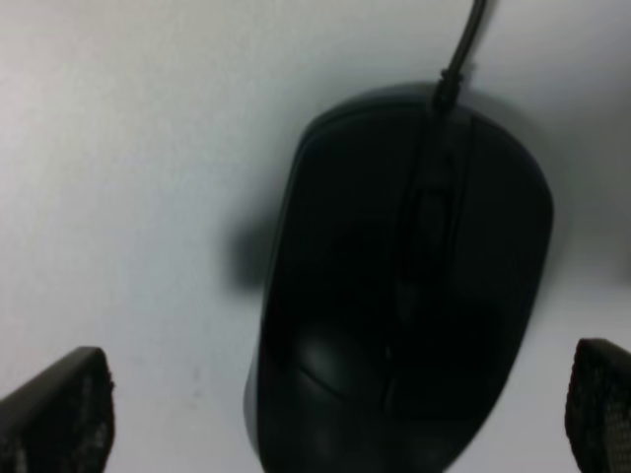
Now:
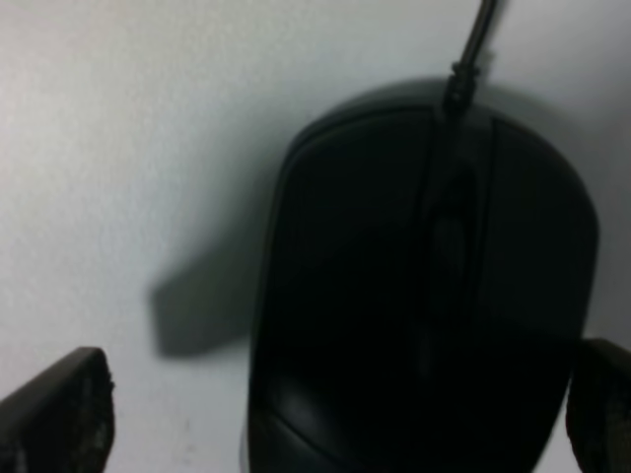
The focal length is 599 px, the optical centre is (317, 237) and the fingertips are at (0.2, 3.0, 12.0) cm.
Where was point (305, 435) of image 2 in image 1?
[309, 369]
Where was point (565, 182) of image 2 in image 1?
[529, 171]
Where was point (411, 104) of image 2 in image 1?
[409, 101]
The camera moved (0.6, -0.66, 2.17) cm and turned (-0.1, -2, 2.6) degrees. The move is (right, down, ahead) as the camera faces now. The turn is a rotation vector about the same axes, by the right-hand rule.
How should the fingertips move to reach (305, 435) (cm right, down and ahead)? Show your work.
Same point in image 1: (309, 369)
Lens distortion: small
Corrected for the turn = (309, 369) rotated by (0.1, 2, -2.6) degrees = (336, 368)
Parallax in y = 368 − 435 = -67 px
Pixels from centre = 368 − 237 = 131 px
Depth = (focal length × move down − pixels from centre × move ahead) ÷ parallax = (599 × (-0.66) − 131 × 2.17) ÷ (-67) = (-395.34 − 284.27) ÷ (-67) = -679.61 ÷ (-67) = 10.1 cm
Right of the camera = (x − centre x) × depth ÷ focal length = (305 − 317) × 10.1 ÷ 599 = -0.2 cm
Down from the camera = (y − centre y) × depth ÷ focal length = (435 − 237) × 10.1 ÷ 599 = 3.3 cm
Offset = (right, down, depth) − fingertips = (-0.2, 3.3, 10.1) − (0.2, 3.0, 12.0) = (-0.4, 0.3, -1.9) cm
Between the fingers? yes
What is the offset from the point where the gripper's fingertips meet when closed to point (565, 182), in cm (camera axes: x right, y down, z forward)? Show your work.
Same point in image 1: (529, 171)
Lens distortion: small
Corrected for the turn = (529, 171) rotated by (0.1, 2, -2.6) degrees = (550, 159)
Parallax in y = 159 − 182 = -23 px
Pixels from centre = 159 − 237 = -78 px
Depth = (focal length × move down − pixels from centre × move ahead) ÷ parallax = (599 × (-0.66) − (-78) × 2.17) ÷ (-23) = (-395.34 − (-169.26)) ÷ (-23) = -226.08 ÷ (-23) = 9.8 cm
Right of the camera = (x − centre x) × depth ÷ focal length = (565 − 317) × 9.8 ÷ 599 = 4.1 cm
Down from the camera = (y − centre y) × depth ÷ focal length = (182 − 237) × 9.8 ÷ 599 = -0.9 cm
Offset = (right, down, depth) − fingertips = (4.1, -0.9, 9.8) − (0.2, 3.0, 12.0) = (3.9, -3.9, -2.2) cm
Between the fingers? no
